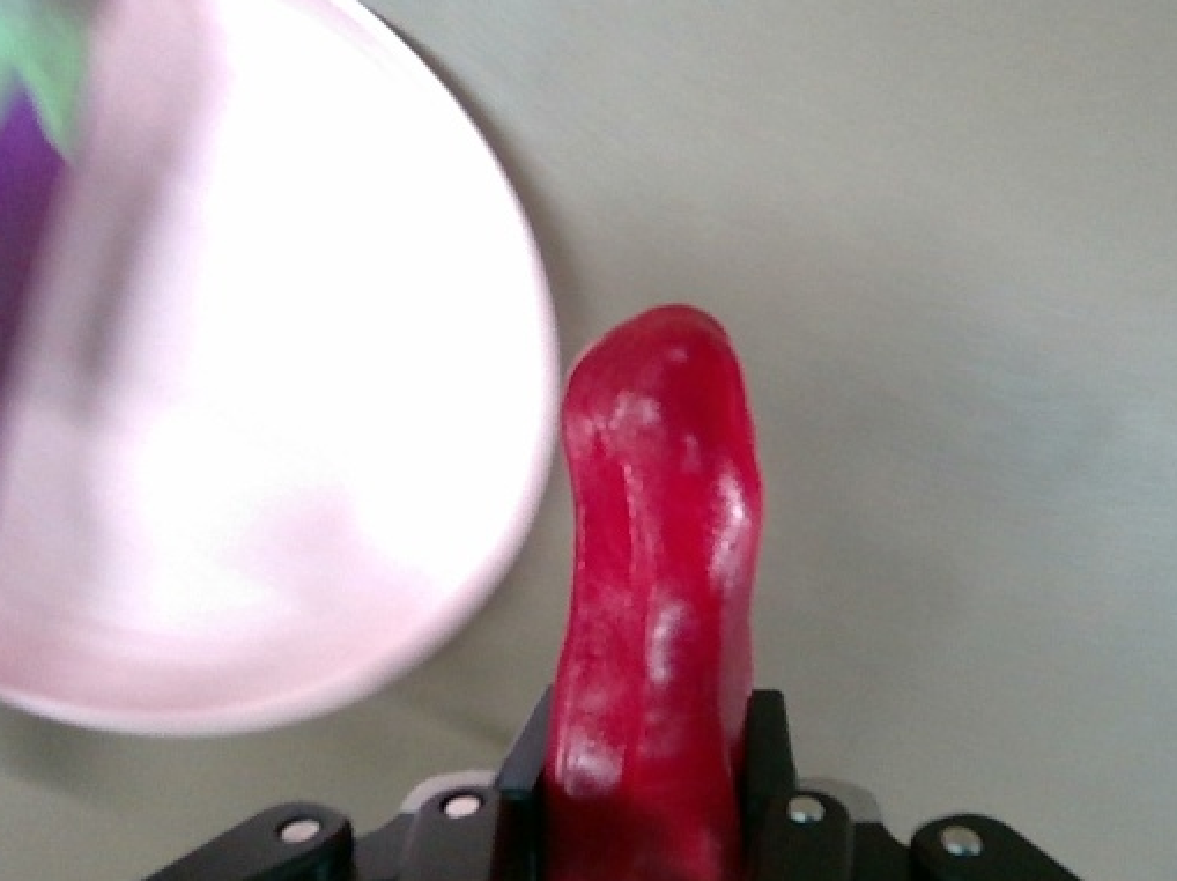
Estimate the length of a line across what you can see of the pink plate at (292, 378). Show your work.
Real size ≈ 18.7 cm
Opposite edges: (170, 733), (368, 13)
Apparent size = √((368 - 170)² + (733 - 13)²) = 747 px
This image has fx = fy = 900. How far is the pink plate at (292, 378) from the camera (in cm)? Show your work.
Depth = focal length · real size / apparent size = 900 · 18.7 / 747 = 22.5 cm
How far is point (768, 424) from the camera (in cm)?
25.0
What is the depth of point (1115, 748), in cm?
28.8
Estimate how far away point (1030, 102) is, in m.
0.233
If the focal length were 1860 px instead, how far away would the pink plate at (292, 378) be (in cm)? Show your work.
Depth = focal length · real size / apparent size = 1860 · 18.7 / 747 = 46.6 cm
